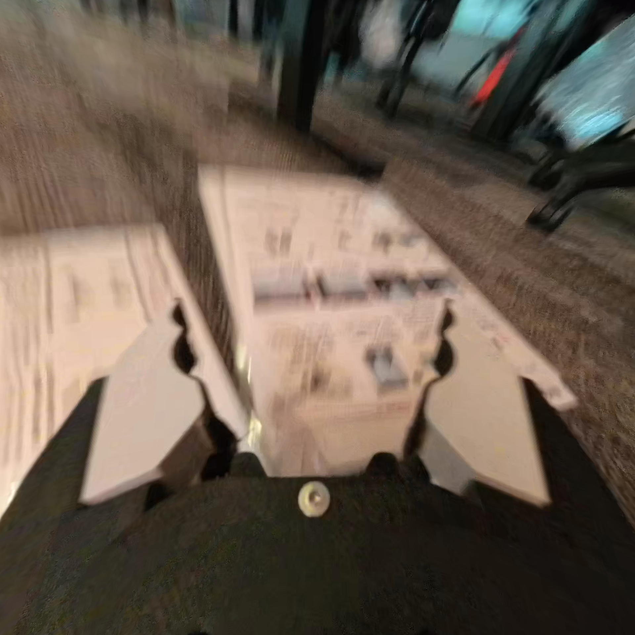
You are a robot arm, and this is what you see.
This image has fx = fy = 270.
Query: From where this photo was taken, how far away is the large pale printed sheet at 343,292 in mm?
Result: 285
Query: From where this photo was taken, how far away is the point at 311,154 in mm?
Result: 589
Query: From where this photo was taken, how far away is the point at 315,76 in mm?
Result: 580
